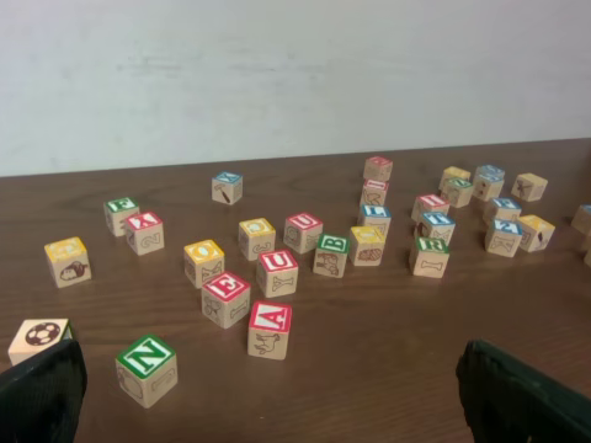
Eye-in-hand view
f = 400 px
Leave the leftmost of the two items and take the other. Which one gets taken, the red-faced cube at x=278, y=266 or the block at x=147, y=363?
The red-faced cube.

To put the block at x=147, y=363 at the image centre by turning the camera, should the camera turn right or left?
Left.

